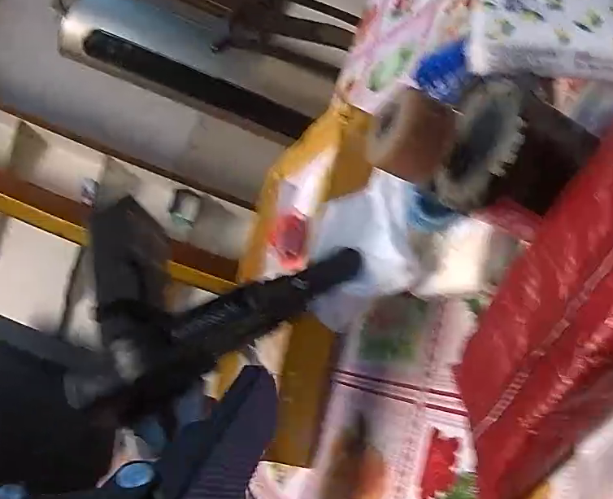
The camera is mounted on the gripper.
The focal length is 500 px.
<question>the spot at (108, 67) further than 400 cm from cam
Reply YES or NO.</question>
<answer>NO.</answer>
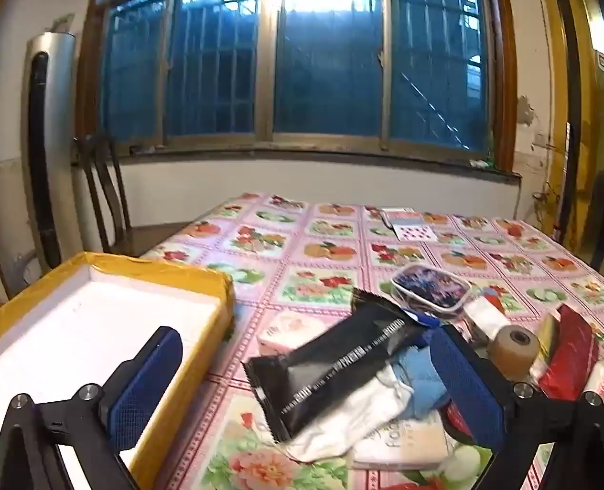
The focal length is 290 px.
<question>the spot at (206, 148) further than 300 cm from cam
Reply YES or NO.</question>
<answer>NO.</answer>
